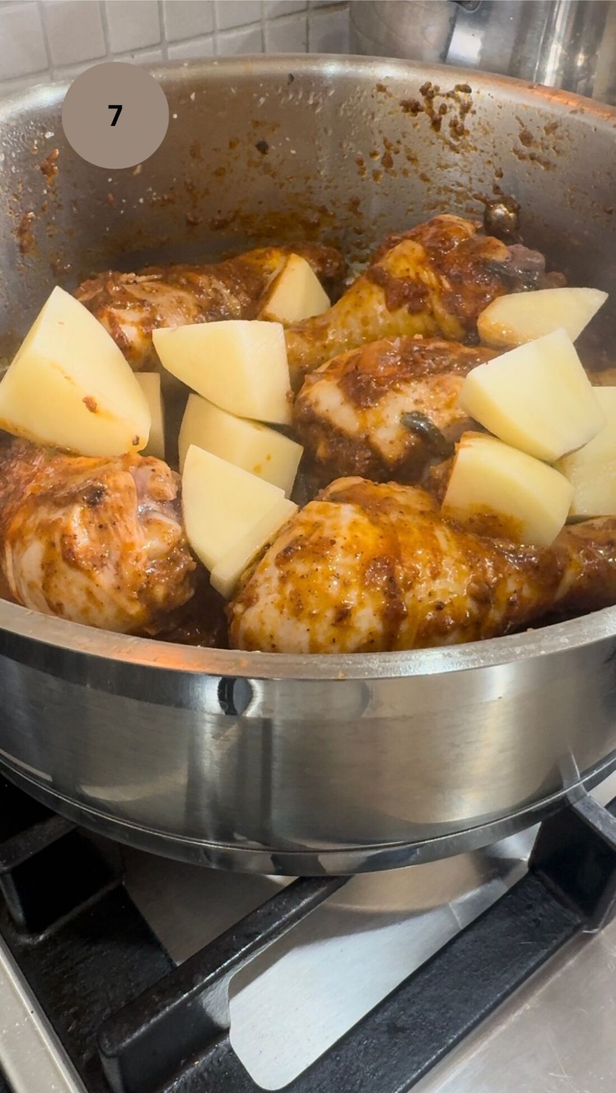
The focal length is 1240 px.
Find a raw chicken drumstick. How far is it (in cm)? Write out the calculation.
Location: (418, 292)
Edges: (288, 346), (533, 250)
Size in the image = √((533 − 288)² + (346 − 250)²) = 263 px
Real size ≈ 10.6 cm
Depth = focal length × real size / size in the image = 1240 × 10.6 / 263 = 50.0 cm
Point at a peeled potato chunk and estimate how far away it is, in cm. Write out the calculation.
Location: (535, 398)
Edges: (465, 378), (604, 416)
Size in the image = √((604 − 465)² + (416 − 378)²) = 144 px
Real size ≈ 4.9 cm
Depth = focal length × real size / size in the image = 1240 × 4.9 / 144 = 42.2 cm
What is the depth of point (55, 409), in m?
0.438
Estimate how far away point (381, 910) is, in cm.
40.9
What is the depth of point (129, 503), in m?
0.405
